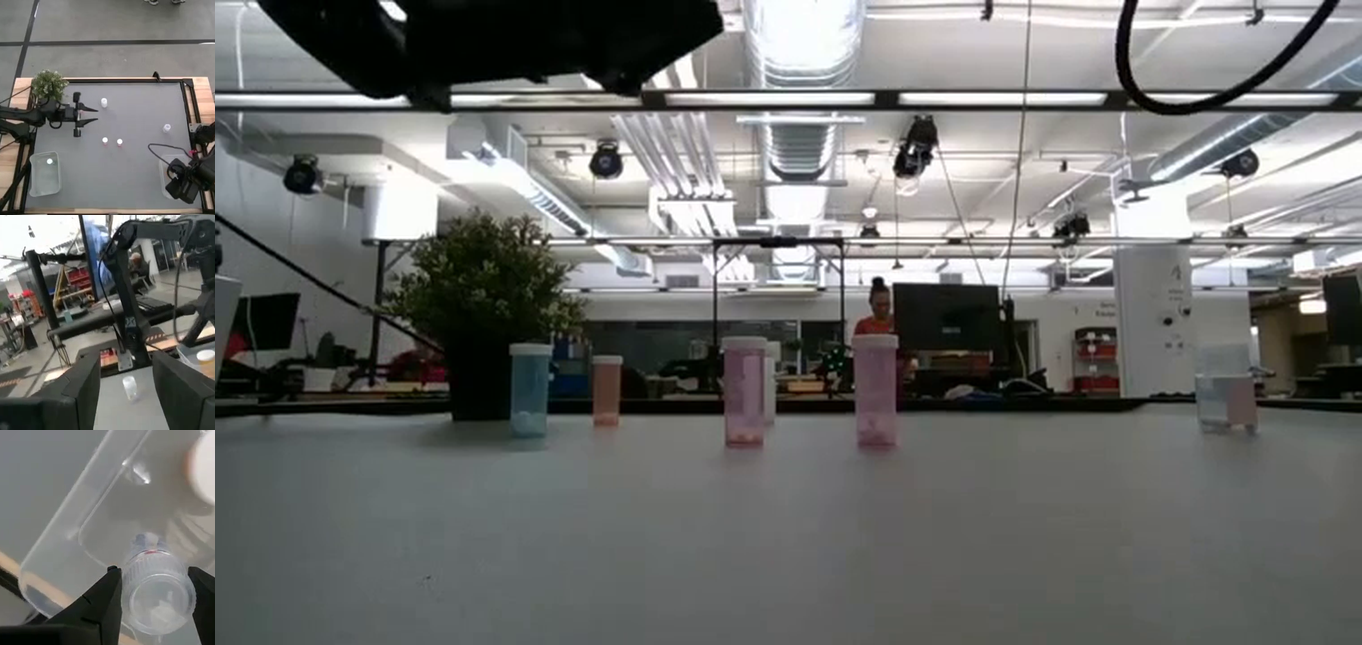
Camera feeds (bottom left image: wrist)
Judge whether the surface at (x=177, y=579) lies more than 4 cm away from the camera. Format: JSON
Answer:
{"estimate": true}
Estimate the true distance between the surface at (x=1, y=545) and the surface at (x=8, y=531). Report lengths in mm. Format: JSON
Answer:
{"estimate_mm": 19}
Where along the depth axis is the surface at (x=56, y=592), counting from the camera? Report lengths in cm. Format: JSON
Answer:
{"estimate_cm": 25}
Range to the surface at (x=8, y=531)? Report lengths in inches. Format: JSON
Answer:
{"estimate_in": 9}
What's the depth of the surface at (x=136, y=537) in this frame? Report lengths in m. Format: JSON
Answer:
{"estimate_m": 0.21}
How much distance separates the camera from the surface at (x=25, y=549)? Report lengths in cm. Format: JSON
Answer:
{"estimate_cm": 24}
